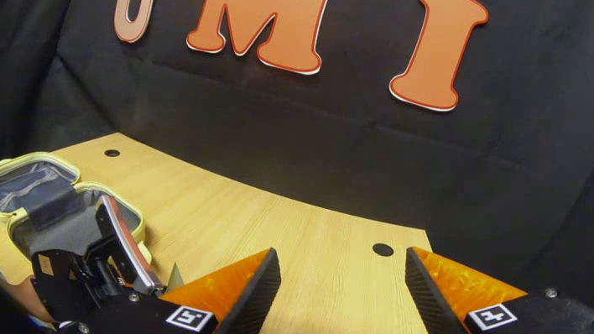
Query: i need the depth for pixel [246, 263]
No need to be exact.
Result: I'd estimate 5in.
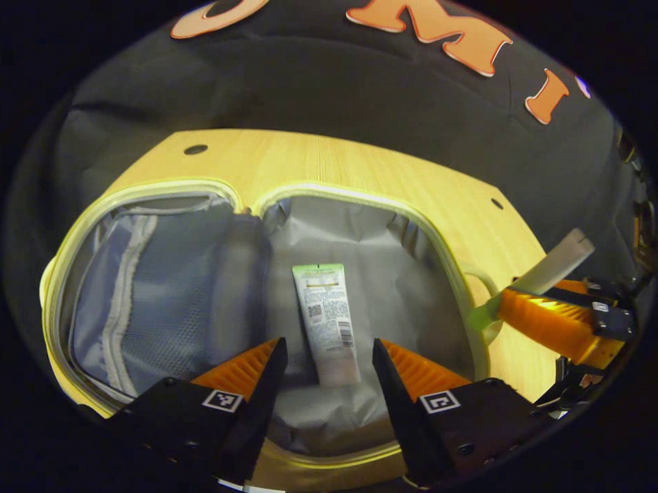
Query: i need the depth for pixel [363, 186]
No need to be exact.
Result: I'd estimate 15in.
